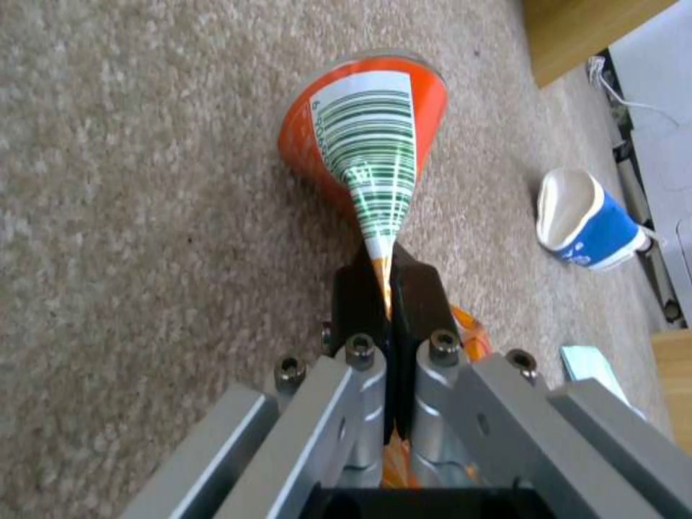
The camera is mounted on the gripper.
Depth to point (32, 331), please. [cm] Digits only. 7.6
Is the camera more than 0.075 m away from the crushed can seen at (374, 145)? yes
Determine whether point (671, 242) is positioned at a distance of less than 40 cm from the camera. no
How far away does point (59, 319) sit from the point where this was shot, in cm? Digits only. 7.9
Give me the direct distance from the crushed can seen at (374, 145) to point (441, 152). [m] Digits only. 0.132
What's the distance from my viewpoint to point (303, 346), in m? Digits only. 0.126
